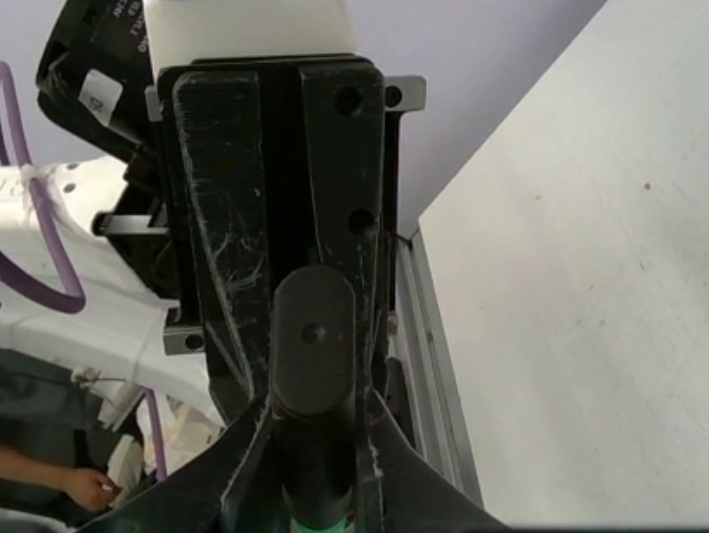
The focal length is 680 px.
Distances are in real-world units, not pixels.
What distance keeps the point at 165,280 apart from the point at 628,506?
0.898 feet

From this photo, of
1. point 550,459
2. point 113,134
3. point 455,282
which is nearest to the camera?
point 113,134

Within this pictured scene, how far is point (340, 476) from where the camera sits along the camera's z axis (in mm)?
101

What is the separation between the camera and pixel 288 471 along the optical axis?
102mm

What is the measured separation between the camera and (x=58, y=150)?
746mm

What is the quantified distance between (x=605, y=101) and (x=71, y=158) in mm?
548

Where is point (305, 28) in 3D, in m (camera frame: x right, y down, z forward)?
(-0.014, -0.066, 0.195)

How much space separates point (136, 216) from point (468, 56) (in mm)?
493

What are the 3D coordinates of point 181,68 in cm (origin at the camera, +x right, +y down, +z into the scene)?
(-4.6, -5.3, 18.6)

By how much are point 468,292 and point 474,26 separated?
0.923 feet

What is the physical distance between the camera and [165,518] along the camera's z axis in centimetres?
7.5

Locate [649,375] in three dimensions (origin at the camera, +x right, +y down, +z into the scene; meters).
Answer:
(0.174, 0.064, 0.395)

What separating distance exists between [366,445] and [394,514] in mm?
27

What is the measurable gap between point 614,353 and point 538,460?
0.085 metres

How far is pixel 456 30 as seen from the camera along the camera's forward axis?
0.707m

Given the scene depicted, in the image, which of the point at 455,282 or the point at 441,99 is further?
the point at 441,99

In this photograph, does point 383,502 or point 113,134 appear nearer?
point 383,502

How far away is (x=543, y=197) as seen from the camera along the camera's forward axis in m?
0.584

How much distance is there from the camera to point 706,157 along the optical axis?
17.57 inches

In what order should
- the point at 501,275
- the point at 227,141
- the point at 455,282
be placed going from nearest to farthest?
the point at 227,141, the point at 501,275, the point at 455,282

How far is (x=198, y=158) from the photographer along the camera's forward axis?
0.179m

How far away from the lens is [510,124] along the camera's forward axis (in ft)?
2.295

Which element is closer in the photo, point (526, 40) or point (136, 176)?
point (136, 176)
